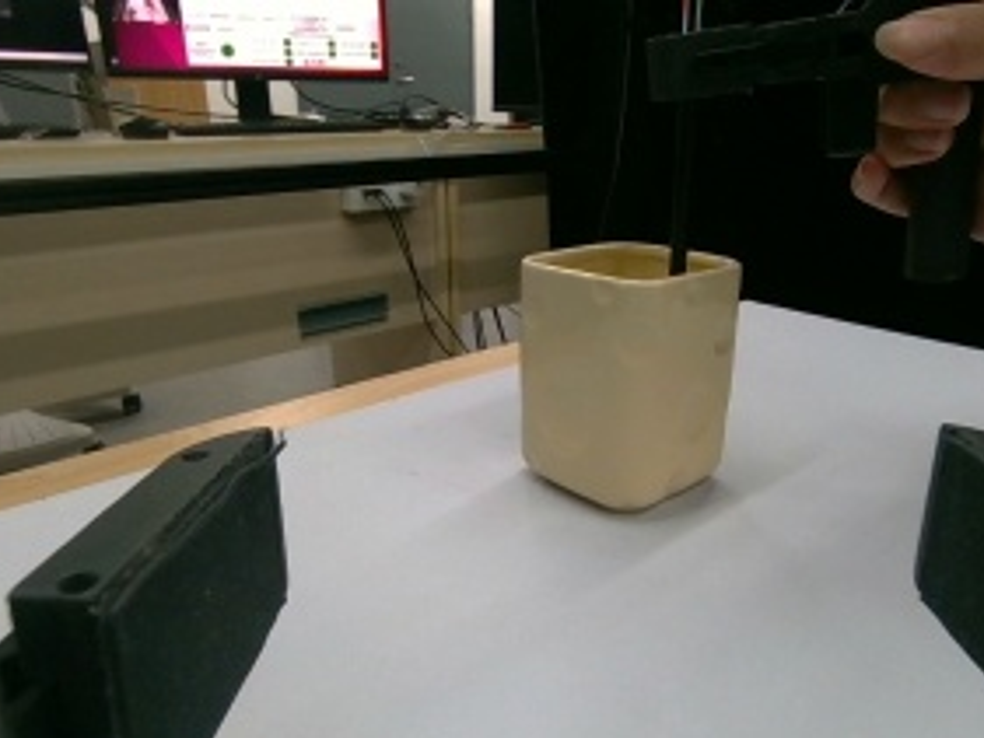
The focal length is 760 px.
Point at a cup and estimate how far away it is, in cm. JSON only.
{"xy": [628, 323], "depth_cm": 31.1}
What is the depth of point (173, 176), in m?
1.03
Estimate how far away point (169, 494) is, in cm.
7.9
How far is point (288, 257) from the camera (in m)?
1.49
